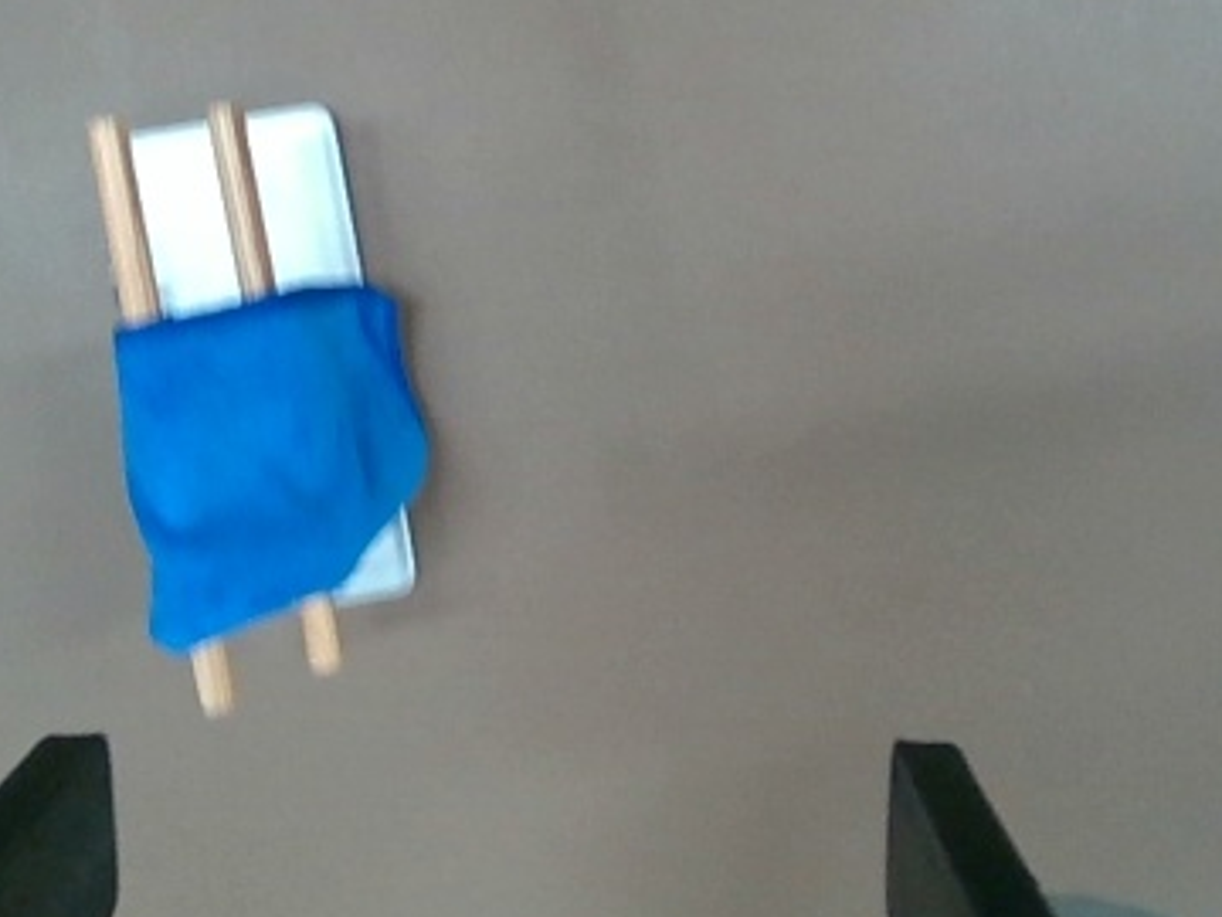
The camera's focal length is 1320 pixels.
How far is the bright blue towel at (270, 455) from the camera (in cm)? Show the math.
True size ~ 12.4 cm
Endpoints: (237, 307), (302, 599)
Size in pixels = sqrt((302 - 237)**2 + (599 - 307)**2) = 299 px
Depth = focal length * true size / size in pixels = 1320 * 12.4 / 299 = 54.7 cm
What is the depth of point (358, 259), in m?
0.65
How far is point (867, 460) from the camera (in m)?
0.67
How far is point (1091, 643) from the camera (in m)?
0.69
